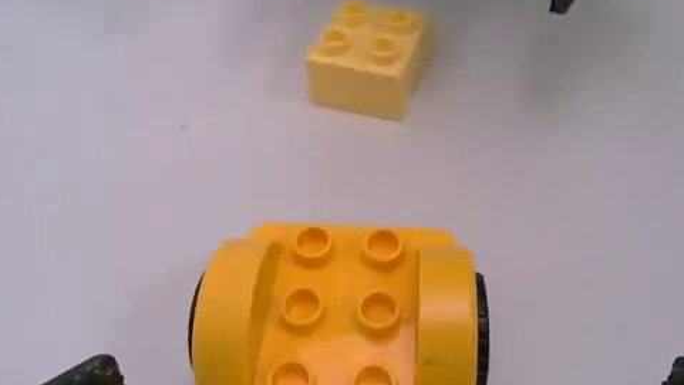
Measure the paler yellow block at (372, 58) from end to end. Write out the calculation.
Real size ≈ 3.8 cm
Opposite edges: (313, 46), (423, 70)
Size in pixels = sqrt((423 - 313)^2 + (70 - 46)^2) = 113 px
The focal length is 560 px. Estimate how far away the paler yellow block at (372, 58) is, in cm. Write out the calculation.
Distance = focal length * real size / size in pixels = 560 * 3.8 / 113 = 18.8 cm
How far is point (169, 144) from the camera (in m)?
0.175
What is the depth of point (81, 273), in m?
0.145
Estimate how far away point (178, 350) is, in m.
0.132
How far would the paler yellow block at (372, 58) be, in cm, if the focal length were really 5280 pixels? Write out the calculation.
Distance = focal length * real size / size in pixels = 5280 * 3.8 / 113 = 177.6 cm
